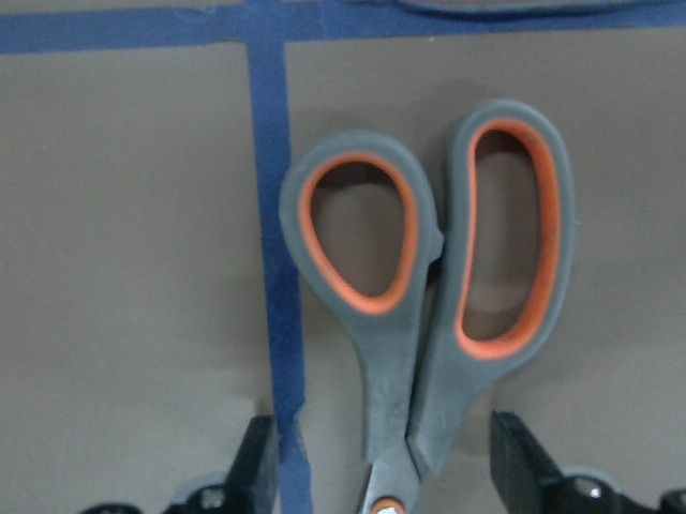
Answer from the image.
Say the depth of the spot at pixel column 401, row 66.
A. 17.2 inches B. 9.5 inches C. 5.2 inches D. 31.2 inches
C. 5.2 inches
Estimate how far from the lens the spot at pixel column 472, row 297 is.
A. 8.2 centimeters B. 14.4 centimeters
B. 14.4 centimeters
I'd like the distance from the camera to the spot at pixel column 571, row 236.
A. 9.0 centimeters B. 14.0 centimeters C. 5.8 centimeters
B. 14.0 centimeters
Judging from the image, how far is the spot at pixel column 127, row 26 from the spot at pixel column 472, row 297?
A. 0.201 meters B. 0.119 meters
B. 0.119 meters
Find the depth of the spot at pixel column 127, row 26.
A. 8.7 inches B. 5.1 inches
B. 5.1 inches
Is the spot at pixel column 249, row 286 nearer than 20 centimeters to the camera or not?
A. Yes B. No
A. Yes
